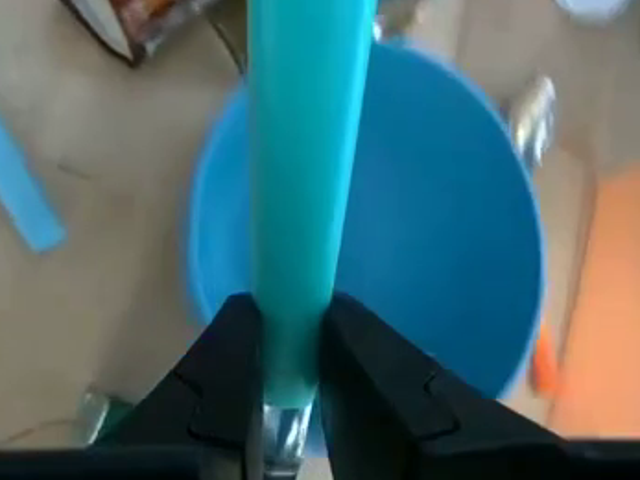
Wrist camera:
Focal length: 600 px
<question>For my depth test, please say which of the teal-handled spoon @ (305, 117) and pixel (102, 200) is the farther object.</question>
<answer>Pixel (102, 200)</answer>
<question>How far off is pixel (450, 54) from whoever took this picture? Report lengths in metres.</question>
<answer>0.338 m</answer>
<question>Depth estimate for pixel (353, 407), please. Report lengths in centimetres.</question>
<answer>8.4 cm</answer>
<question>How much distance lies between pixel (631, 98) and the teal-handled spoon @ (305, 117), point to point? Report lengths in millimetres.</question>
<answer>410 mm</answer>
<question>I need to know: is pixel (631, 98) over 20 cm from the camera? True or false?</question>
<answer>True</answer>
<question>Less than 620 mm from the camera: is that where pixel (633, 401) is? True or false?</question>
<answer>True</answer>
